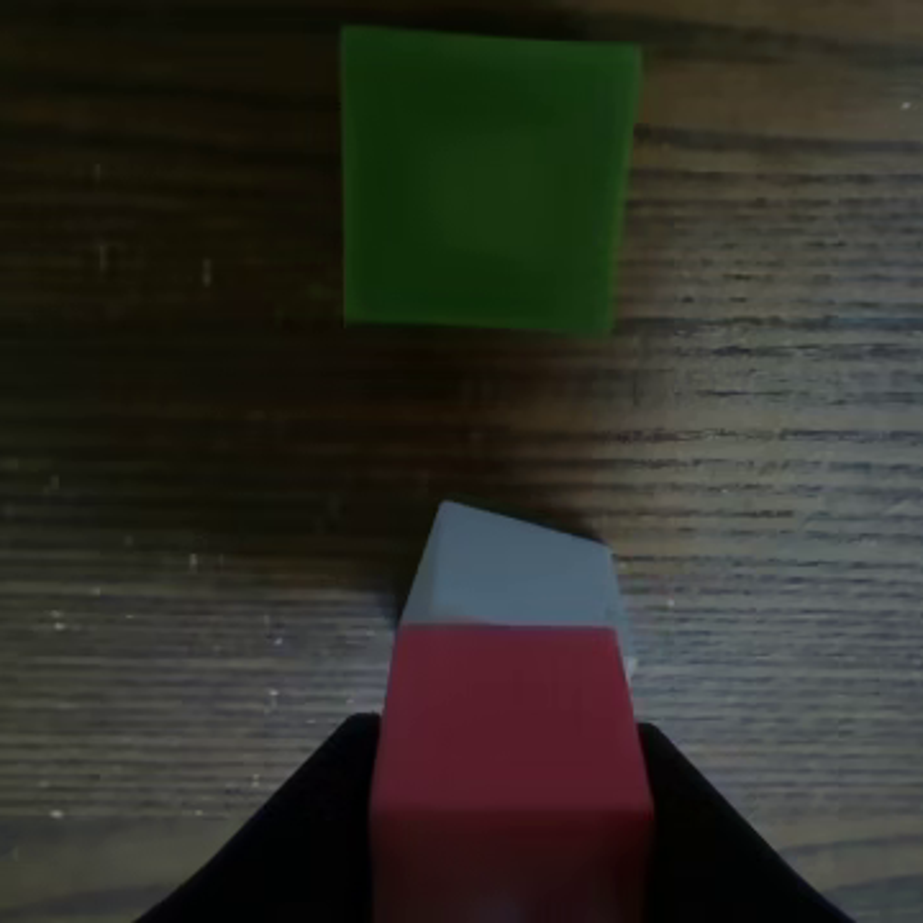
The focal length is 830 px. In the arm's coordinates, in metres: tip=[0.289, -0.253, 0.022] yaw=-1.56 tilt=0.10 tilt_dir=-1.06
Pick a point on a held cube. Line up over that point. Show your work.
Held cube: pixel (511, 726)
Going straight down, the gripper lands at: (488, 612)
Error right in the image ≈ 0.001 m
Error up in the image ≈ 0.015 m, ignoring height (the point only appears below the landing spot because of the viewpoint)
Image right, in the arm's axes = (cos(yaw), sin(yaw)) = (cos(-1.56), sin(-1.56)) = (0.011, -1.000)
Image up, in the arm's axes = (-sin(yaw), cos(yaw)) = (1.000, 0.011)
Move = error right × image right + error up × image up = 0.001 × (0.011, -1.000) + 0.015 × (1.000, 0.011) = (0.015, -0.001) m
Goal = tip + move = (0.289, -0.253) + (0.015, -0.001) = (0.304, -0.254) m
Length of the move = √(0.015² + (-0.001)²) = 0.015 m
Lined up to begin with (within 0.02 m)? 0.015 < 0.02, so yes
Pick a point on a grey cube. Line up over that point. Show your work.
Grey cube: pixel (516, 578)
Going straight down, the gripper lands at: (488, 612)
Error right in the image ≈ 0.003 m
Error up in the image ≈ 0.013 m
Image right, in the arm's axes = (cos(yaw), sin(yaw)) = (cos(-1.56), sin(-1.56)) = (0.011, -1.000)
Image up, in the arm's axes = (-sin(yaw), cos(yaw)) = (1.000, 0.011)
Move = error right × image right + error up × image up = 0.003 × (0.011, -1.000) + 0.013 × (1.000, 0.011) = (0.013, -0.003) m
Goal = tip + move = (0.289, -0.253) + (0.013, -0.003) = (0.302, -0.256) m
Length of the move = √(0.013² + (-0.003)²) = 0.013 m
Lined up to begin with (within 0.02 m)? 0.013 < 0.02, so yes
